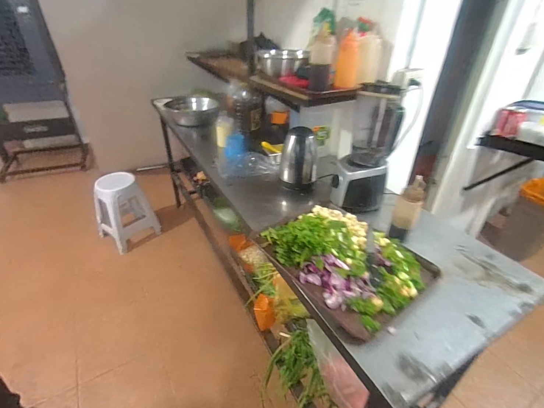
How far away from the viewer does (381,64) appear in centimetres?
110.9

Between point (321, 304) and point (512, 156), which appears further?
point (512, 156)

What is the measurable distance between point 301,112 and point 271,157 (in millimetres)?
283

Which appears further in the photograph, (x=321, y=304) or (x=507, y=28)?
(x=507, y=28)

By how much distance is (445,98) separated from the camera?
177.3cm

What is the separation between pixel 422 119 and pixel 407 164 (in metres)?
0.228

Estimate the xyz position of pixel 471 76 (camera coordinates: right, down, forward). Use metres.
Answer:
(1.112, -0.710, 1.627)

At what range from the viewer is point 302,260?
80.5 centimetres

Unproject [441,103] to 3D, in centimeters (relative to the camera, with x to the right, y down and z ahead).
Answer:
(104.3, -61.8, 179.4)

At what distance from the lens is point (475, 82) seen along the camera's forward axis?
5.324 feet

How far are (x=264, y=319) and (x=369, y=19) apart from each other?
1277mm

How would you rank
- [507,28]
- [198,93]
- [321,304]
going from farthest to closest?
1. [198,93]
2. [507,28]
3. [321,304]

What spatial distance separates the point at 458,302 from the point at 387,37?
90.9 centimetres

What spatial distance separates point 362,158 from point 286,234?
376 mm

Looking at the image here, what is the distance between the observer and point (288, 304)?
1.277 m

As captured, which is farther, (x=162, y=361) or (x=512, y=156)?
(x=512, y=156)

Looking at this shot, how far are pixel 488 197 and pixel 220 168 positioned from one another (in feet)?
6.928

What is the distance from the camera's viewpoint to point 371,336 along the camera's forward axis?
643 millimetres

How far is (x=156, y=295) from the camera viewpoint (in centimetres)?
201.1

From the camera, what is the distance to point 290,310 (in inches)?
50.19

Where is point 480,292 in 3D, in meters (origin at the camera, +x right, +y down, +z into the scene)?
(0.533, 0.226, 0.748)

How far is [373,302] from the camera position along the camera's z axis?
0.703 m

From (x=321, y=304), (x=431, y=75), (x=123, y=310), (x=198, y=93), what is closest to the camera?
(x=321, y=304)
